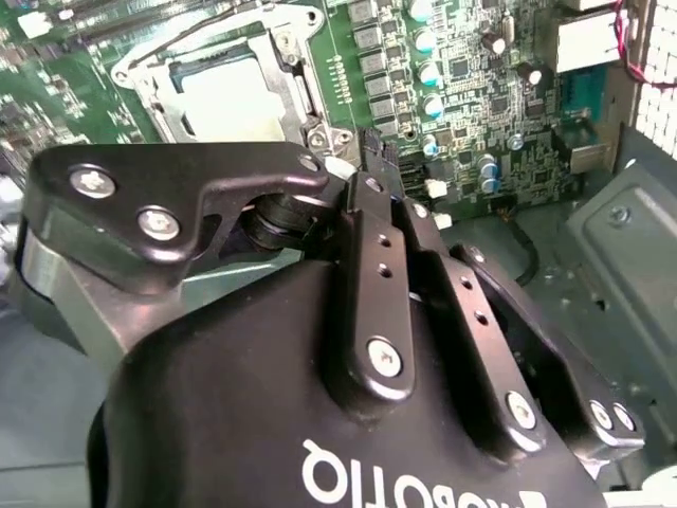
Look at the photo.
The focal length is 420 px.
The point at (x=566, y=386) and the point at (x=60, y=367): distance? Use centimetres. distance from the point at (x=566, y=386) to the point at (x=60, y=367) is roughly 25.3 centimeters
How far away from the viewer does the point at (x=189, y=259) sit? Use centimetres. From where the picture was taken, the point at (x=189, y=259) is about 7.5 centimeters away.
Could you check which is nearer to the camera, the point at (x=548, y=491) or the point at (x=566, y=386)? Of the point at (x=548, y=491) and the point at (x=566, y=386), nearest the camera position is the point at (x=548, y=491).
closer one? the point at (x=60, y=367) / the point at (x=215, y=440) Checking the point at (x=60, y=367) against the point at (x=215, y=440), the one with less depth is the point at (x=215, y=440).
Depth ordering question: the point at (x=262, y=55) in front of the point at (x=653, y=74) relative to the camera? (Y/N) N
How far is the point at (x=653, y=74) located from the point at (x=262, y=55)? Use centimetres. The Euclidean distance from the point at (x=653, y=74) to the point at (x=262, y=55) measures 14.9 centimeters.
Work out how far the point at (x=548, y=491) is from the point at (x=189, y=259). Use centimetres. The point at (x=189, y=259) lies at a distance from the point at (x=548, y=491) of about 7.6 centimeters.
